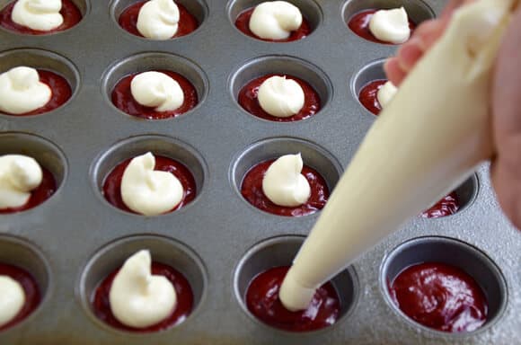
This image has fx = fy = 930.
3D dist the white frosting swirl near (141, 293) to the red velvet batter near (162, 325) = 1.5 cm.
gripper opening for the white frosting swirl near (141, 293) = 2.4 cm.
estimated depth of the white frosting swirl near (141, 293) = 34.2 cm.
the red velvet batter near (162, 325) max extent = 3.8 cm.
